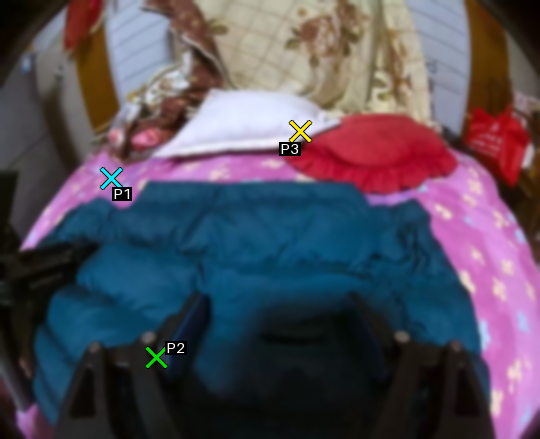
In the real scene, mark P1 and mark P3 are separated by 548 mm, point to point.
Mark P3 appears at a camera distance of 368 mm.
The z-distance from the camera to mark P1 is 469 mm.
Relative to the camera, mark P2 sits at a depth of 60 mm.
